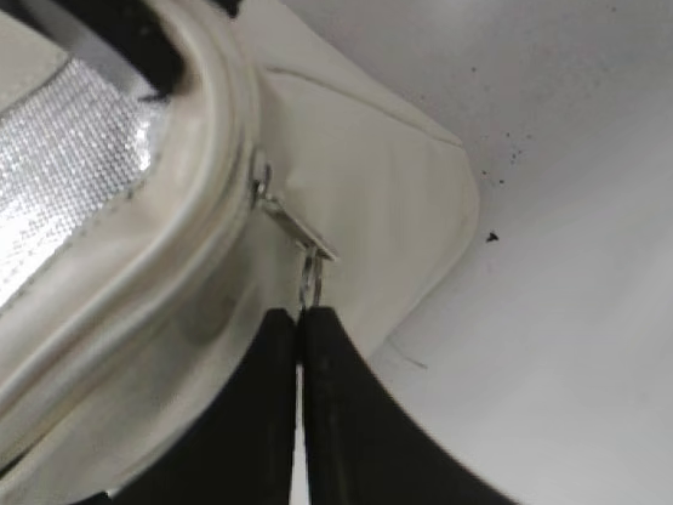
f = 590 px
[request] From the tips of the fingers, how far is it to the bag at 120,203?
[reply] About 1.9 inches straight-line.
